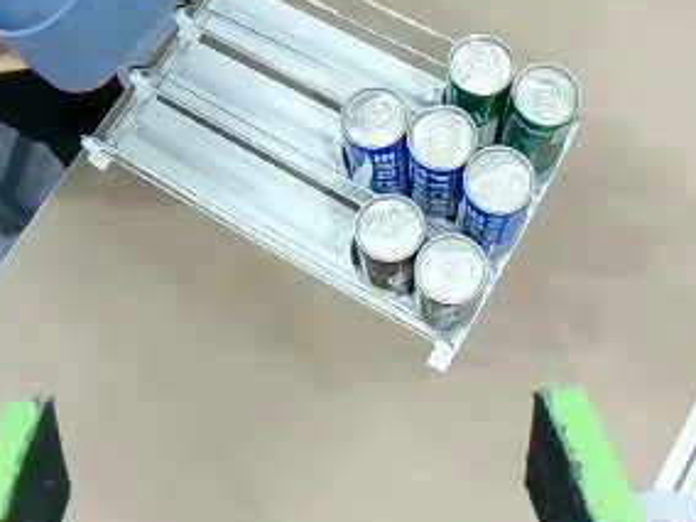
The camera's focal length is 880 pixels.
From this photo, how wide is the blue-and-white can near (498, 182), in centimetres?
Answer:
5 cm
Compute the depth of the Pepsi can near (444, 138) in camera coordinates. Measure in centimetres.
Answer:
63 cm
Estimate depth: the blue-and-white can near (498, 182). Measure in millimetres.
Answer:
615 mm
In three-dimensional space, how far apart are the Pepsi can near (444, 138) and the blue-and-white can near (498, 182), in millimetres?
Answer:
51 mm
